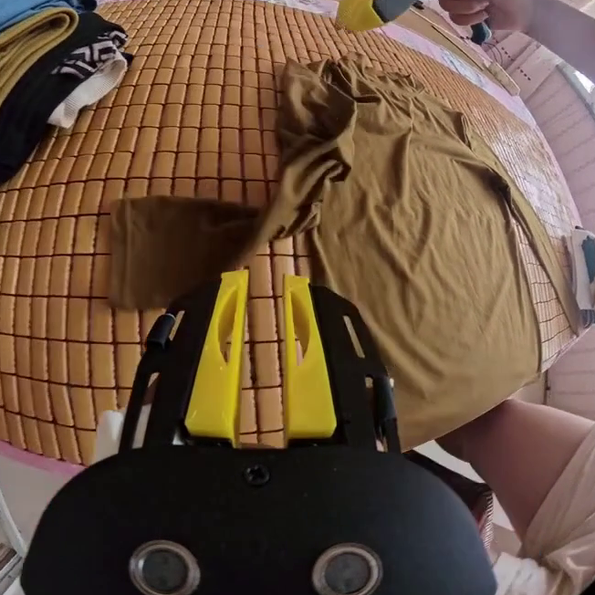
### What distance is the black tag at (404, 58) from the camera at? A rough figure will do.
No black tag in view, so I can't say.

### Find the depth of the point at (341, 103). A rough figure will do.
Roughly 35cm.

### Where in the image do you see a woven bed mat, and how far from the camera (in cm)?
(192, 109), 29cm

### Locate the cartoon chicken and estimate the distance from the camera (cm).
No cartoon chicken in view, so I can't say.

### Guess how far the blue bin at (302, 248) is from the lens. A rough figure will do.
This photo doesn't show any blue bin.

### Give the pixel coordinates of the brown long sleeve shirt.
(418, 235)

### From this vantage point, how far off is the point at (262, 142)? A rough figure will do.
It's about 31cm away.

